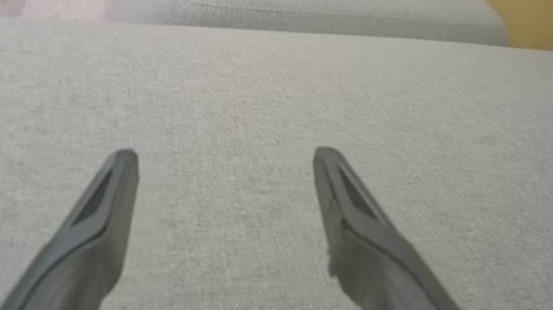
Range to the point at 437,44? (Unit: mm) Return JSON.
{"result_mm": 456}
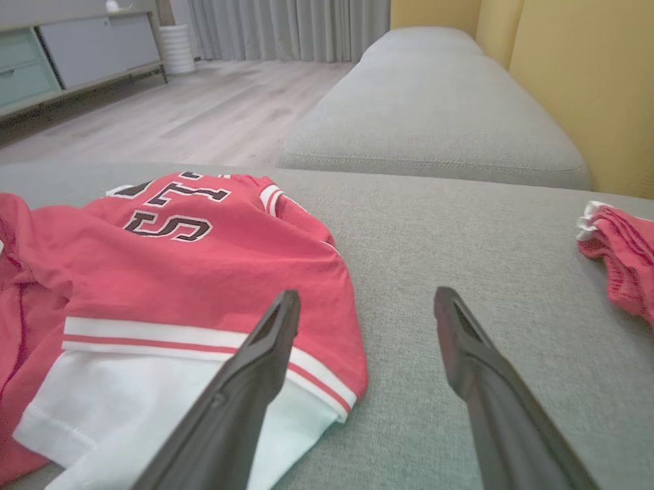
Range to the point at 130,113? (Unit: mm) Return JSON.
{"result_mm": 2178}
